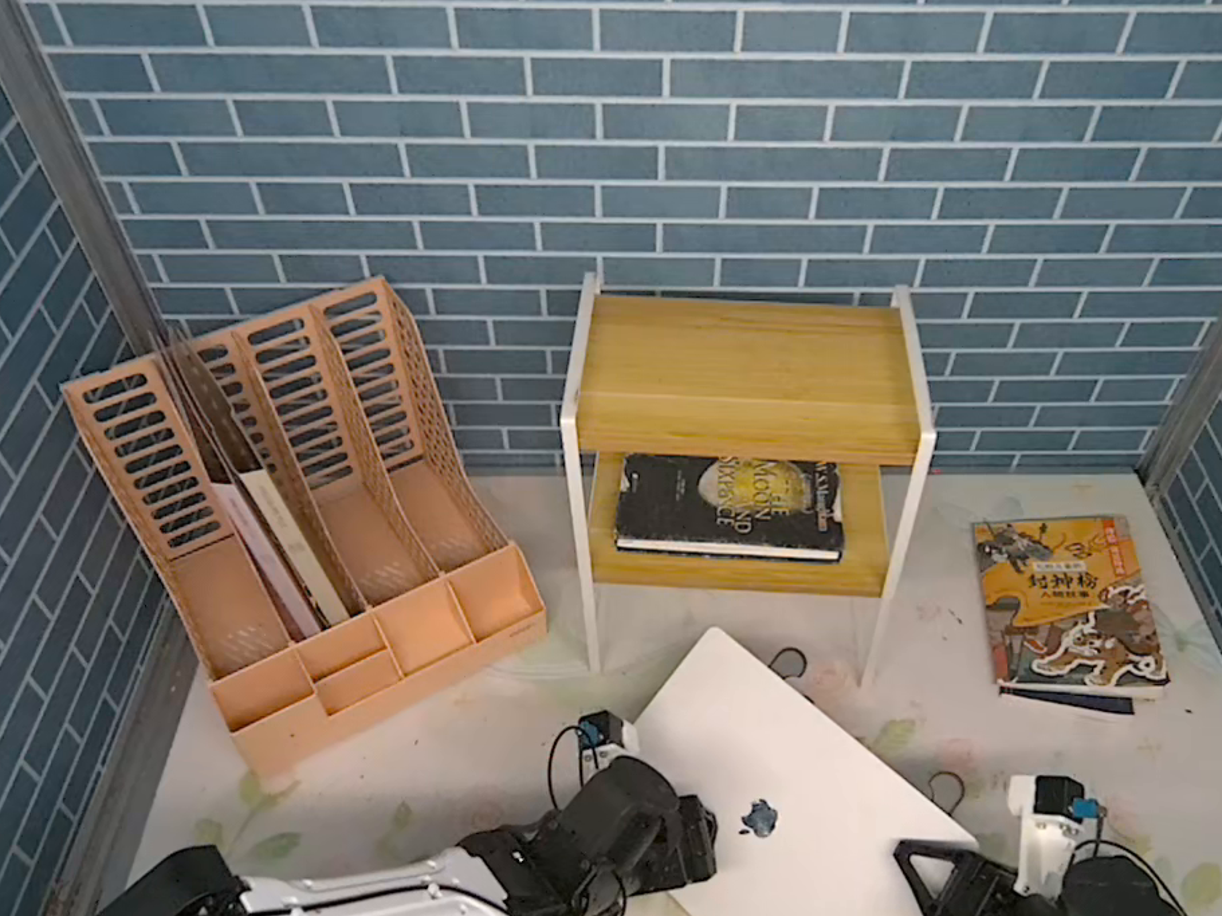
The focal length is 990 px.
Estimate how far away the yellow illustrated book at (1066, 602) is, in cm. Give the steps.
Edges: (986, 611), (1147, 594)
Actual size ≈ 17.2 cm
Apparent size = √((1147 − 986)² + (611 − 594)²) = 162 px
Distance from the camera = focal length × actual size ÷ apparent size = 990 × 17.2 ÷ 162 = 105.1 cm
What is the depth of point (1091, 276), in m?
1.05
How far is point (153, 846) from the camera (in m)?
0.93
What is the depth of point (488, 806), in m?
0.95
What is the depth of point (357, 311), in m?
1.04
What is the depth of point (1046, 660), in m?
1.04
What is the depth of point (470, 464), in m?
1.27
